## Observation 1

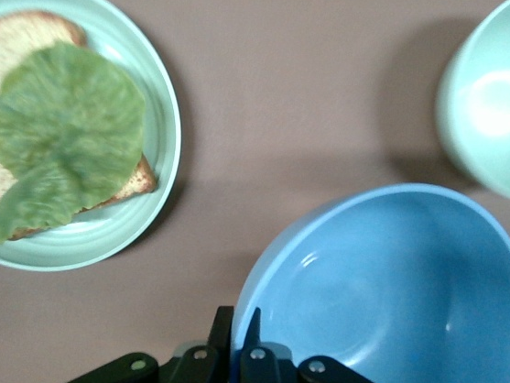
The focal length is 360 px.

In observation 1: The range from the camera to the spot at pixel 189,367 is 10.7 cm.
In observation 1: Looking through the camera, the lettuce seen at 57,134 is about 24.4 cm away.
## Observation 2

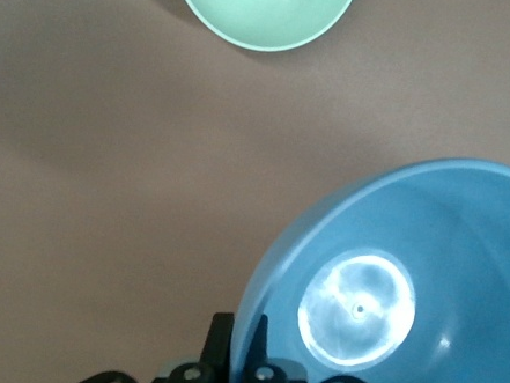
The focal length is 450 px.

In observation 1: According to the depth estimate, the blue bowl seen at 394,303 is 19.0 cm from the camera.
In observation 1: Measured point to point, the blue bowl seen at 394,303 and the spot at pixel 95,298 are 23.0 cm apart.
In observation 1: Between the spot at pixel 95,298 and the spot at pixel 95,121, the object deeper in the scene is the spot at pixel 95,298.
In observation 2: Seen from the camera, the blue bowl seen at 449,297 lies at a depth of 19.2 cm.
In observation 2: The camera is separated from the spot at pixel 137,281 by 42.8 cm.
